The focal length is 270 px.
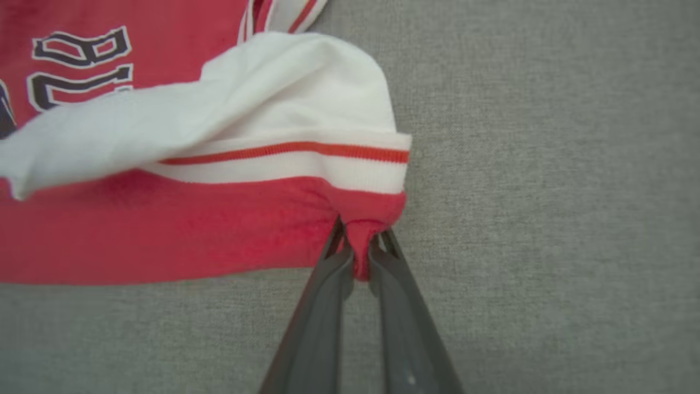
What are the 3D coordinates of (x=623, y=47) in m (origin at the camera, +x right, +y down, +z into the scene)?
(0.131, -0.071, 0.122)

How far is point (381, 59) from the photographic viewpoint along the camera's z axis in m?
0.131

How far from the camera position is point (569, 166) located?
11.1 cm

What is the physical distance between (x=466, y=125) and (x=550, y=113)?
37 millimetres

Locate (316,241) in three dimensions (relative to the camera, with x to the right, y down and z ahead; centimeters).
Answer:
(-1.3, 1.8, 10.8)

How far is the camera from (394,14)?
0.137m

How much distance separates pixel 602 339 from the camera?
0.097 meters

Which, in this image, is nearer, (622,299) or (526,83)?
(622,299)

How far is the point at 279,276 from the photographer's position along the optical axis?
114mm

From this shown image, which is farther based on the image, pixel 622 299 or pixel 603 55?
pixel 603 55

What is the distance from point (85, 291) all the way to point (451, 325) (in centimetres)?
16.5

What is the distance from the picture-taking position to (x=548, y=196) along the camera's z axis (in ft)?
0.359

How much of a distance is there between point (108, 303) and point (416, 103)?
0.168 meters

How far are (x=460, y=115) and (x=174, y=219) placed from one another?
0.442 feet

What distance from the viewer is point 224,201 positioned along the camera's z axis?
115 millimetres

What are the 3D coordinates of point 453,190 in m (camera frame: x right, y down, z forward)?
(0.044, -0.002, 0.114)

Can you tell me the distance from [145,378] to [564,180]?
0.197 meters

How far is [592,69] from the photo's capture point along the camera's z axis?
12.0 centimetres

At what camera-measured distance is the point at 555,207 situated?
0.108 meters

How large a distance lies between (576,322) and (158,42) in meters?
0.237
